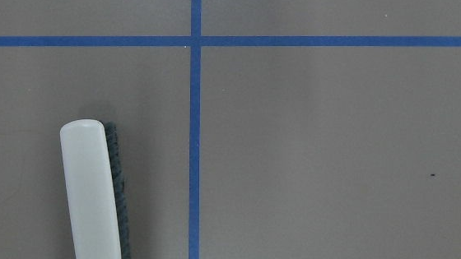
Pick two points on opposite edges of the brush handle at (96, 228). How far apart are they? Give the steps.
Actual size ≈ 3.7 cm
Opposite edges: (73, 232), (117, 226)
Size in the image = √((117 - 73)² + (232 - 226)²) = 44 px
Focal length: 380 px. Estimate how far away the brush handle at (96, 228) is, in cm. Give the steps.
Depth = focal length × actual size / size in the image = 380 × 3.7 / 44 = 32.0 cm
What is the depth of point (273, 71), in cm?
37.3
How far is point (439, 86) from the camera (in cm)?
37.0
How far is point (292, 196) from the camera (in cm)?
36.9
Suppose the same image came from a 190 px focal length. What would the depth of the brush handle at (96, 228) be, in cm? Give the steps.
Depth = focal length × actual size / size in the image = 190 × 3.7 / 44 = 16.0 cm
